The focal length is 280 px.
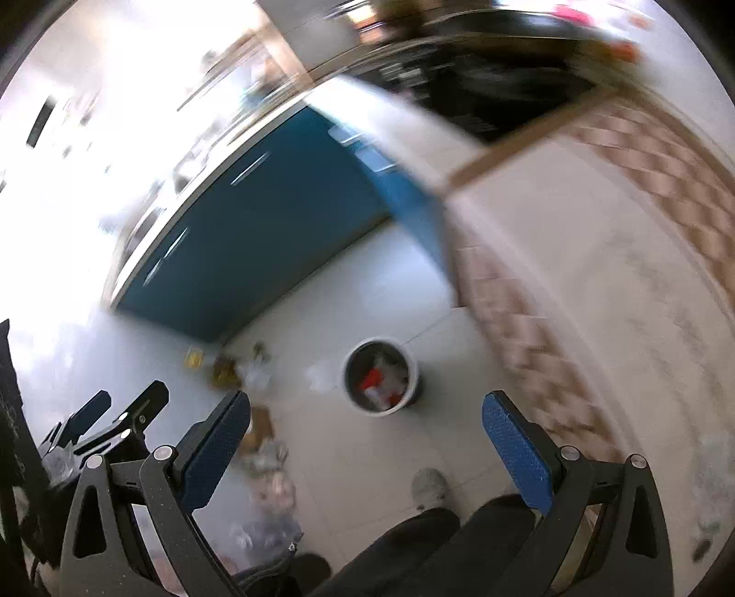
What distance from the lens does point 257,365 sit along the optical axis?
1.17 metres

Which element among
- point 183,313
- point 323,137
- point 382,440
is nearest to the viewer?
point 323,137

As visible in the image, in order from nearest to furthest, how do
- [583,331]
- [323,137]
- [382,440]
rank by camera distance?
[583,331], [323,137], [382,440]

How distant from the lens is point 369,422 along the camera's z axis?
987 millimetres

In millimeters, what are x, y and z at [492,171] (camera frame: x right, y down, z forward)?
(163, -177, 312)

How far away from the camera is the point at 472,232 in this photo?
0.31 metres

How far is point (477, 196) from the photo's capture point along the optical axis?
12.25 inches

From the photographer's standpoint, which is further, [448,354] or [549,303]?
[448,354]

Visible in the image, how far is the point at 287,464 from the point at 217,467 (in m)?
1.20

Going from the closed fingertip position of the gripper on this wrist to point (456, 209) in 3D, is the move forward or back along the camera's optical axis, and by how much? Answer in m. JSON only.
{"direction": "forward", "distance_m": 0.189}

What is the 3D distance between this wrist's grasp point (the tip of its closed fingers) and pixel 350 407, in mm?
975

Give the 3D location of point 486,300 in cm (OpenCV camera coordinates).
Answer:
(18.2, -1.3, 40.5)

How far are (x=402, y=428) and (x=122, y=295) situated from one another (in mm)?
1247

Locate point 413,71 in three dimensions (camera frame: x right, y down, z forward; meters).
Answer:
(0.103, -0.517, 0.455)

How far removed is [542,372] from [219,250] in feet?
3.57

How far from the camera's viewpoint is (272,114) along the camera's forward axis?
0.73 m

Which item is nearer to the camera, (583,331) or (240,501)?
(583,331)

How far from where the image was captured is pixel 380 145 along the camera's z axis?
0.43 m

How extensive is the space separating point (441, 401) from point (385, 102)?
87.8cm

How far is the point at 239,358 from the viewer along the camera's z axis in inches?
53.09

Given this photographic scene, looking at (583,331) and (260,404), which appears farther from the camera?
(260,404)

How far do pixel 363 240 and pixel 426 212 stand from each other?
2.522 ft

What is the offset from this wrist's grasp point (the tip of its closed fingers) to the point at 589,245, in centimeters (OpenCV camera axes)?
(23.7, -10.4, 10.1)

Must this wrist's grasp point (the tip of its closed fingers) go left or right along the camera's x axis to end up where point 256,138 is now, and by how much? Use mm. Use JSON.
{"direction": "left", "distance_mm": 343}

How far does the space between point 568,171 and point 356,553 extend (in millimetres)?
1265

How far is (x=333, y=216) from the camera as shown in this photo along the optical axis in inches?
43.86

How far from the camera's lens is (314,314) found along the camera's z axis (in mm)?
1282
